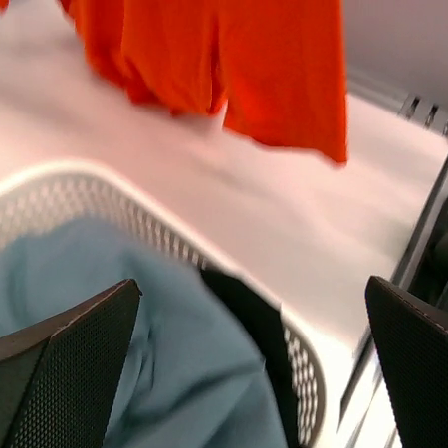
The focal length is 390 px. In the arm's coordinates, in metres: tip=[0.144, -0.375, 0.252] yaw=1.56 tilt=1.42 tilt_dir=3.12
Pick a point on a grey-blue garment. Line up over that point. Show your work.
Grey-blue garment: at (195, 413)
Where the gripper would land: (242, 347)
Gap right in the image ≈ -0.025 m
Gap up in the image ≈ -0.034 m
Image right, in the arm's axes = (cos(yaw), sin(yaw)) = (cos(1.56), sin(1.56)) = (0.011, 1.000)
Image up, in the arm's axes = (-sin(yaw), cos(yaw)) = (-1.000, 0.011)
Move = gap right × image right + gap up × image up = -0.025 × (0.011, 1.000) + (-0.034) × (-1.000, 0.011) = (0.034, -0.025) m
New position = tip + move = (0.144, -0.375) + (0.034, -0.025) = (0.178, -0.400) m
Length of the move = √(0.034² + (-0.025)²) = 0.042 m
Already lined up (within 0.02 m)? 0.042 ≥ 0.02, so no
